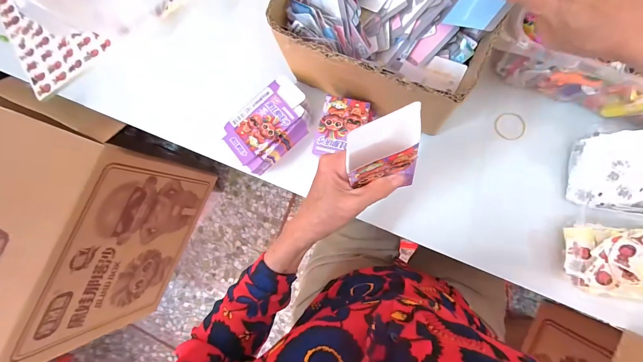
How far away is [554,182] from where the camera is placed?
434 mm

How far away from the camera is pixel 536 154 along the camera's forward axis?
0.44m

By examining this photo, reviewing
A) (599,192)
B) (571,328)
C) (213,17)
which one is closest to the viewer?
(599,192)

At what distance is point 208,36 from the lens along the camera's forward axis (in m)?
0.56

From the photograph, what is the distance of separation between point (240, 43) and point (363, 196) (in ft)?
1.48

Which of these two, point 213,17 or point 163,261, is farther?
point 163,261

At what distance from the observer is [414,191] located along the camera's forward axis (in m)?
0.48

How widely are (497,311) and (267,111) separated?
522 millimetres

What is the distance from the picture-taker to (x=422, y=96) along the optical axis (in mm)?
326

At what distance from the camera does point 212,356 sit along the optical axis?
0.31m

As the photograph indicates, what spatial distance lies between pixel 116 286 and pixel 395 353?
793 millimetres

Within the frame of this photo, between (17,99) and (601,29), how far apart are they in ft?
3.00

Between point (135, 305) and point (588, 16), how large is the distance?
1.13 m

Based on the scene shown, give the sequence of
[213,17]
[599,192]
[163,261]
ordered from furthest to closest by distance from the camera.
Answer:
[163,261] > [213,17] > [599,192]

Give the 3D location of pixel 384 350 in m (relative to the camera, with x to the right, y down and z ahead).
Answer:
(0.061, 0.162, 0.278)

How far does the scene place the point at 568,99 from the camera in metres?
0.43

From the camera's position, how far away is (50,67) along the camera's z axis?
570 mm

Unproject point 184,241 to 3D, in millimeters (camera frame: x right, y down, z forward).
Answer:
(-469, 205, 990)

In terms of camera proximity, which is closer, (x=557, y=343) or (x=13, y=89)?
(x=13, y=89)

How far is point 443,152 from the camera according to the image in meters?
0.47

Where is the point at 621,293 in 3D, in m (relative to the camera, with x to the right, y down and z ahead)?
(0.407, 0.154, 0.394)

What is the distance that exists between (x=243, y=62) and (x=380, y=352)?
1.831ft
